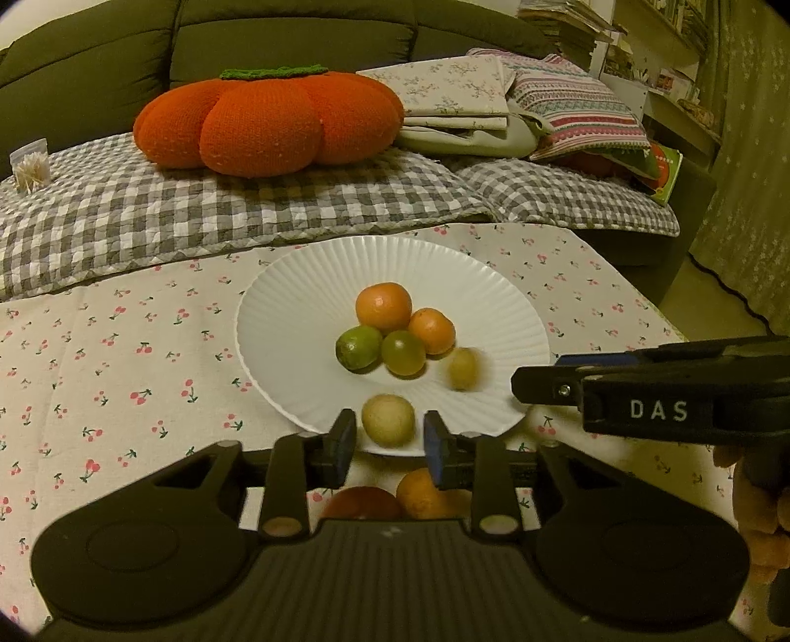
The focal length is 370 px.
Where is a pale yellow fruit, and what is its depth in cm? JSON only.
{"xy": [389, 420], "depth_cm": 14.7}
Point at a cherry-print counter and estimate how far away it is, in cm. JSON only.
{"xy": [124, 356], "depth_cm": 23.0}
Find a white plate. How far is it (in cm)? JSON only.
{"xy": [296, 316], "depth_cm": 25.7}
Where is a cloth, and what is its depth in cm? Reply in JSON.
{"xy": [370, 472], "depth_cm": 19.9}
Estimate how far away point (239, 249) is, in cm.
33.5
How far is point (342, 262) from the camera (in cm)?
30.2
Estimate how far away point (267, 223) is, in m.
0.342
